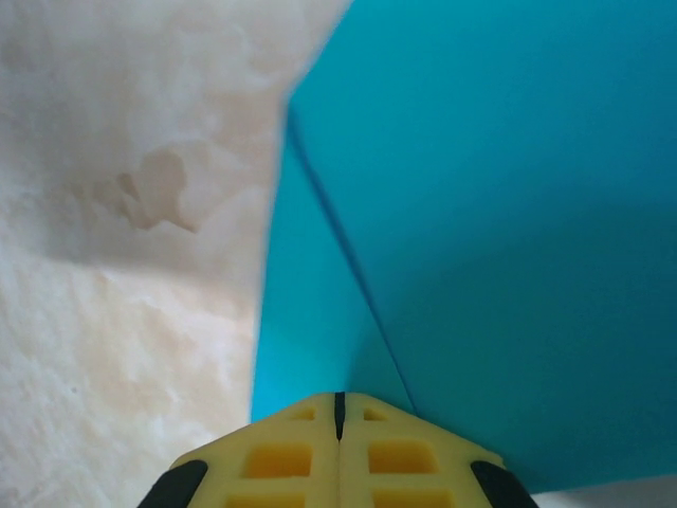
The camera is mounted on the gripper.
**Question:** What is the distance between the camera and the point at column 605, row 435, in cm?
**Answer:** 6.7

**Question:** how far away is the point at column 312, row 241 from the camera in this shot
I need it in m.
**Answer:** 0.105

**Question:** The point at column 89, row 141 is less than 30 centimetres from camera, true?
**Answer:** Yep.

